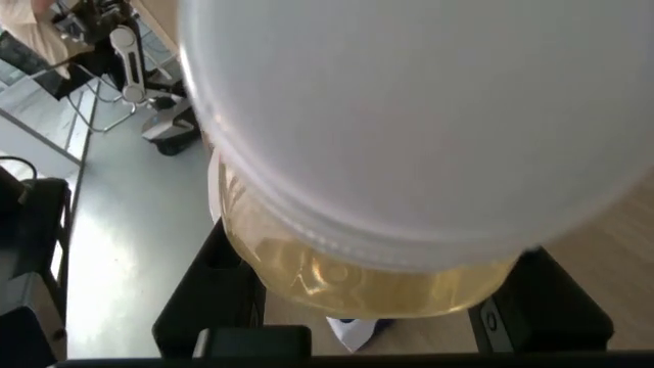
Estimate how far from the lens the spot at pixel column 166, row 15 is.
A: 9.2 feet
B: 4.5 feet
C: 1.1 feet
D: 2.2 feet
D
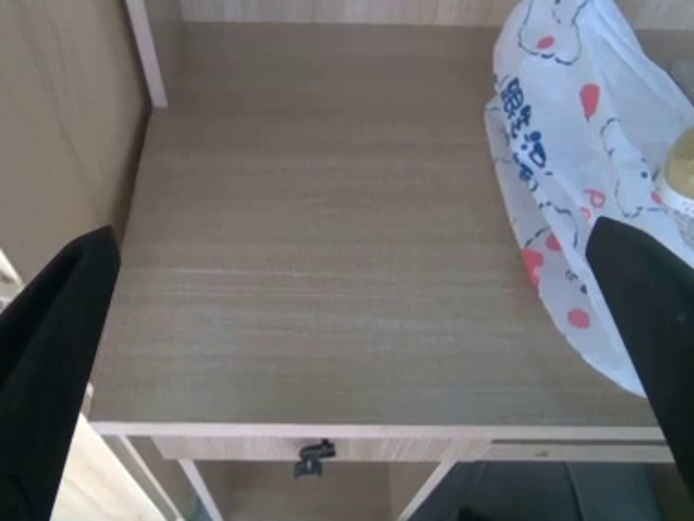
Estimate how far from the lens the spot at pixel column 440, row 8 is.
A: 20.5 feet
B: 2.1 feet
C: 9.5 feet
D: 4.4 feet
B
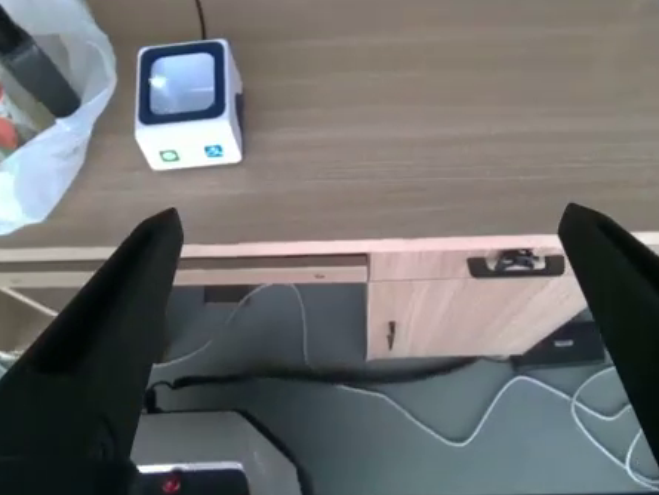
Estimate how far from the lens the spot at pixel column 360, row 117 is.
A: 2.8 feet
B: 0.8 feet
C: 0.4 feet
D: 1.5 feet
D
